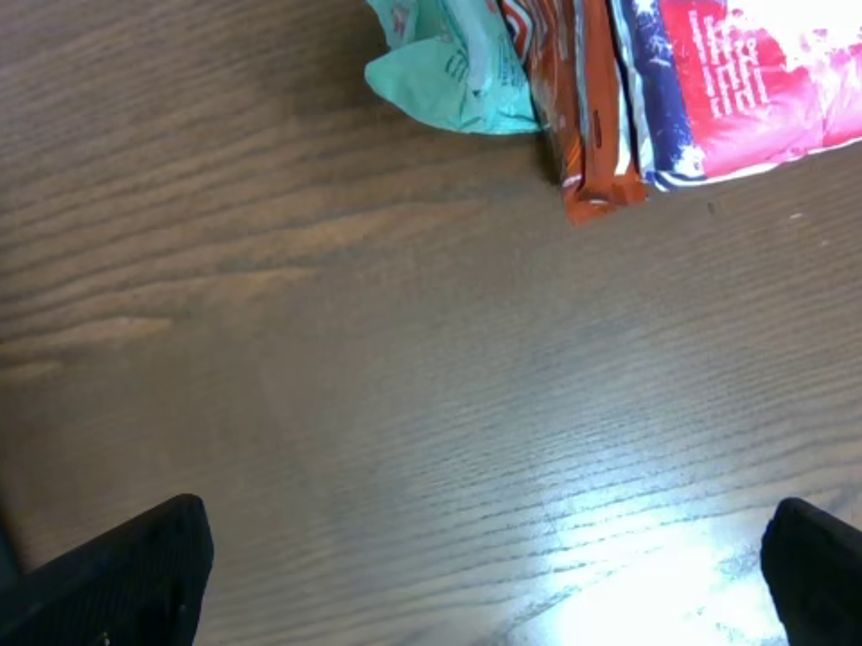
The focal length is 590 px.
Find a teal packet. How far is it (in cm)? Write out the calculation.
Location: (448, 74)
Opposite edges: (367, 67), (521, 67)
Span in the image = 521 − 367 = 154 px
True span ≈ 6.4 cm
Distance = focal length × true span / span in the image = 590 × 6.4 / 154 = 24.5 cm
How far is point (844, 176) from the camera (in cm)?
25.8
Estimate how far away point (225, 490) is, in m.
0.281
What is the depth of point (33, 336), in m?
0.281
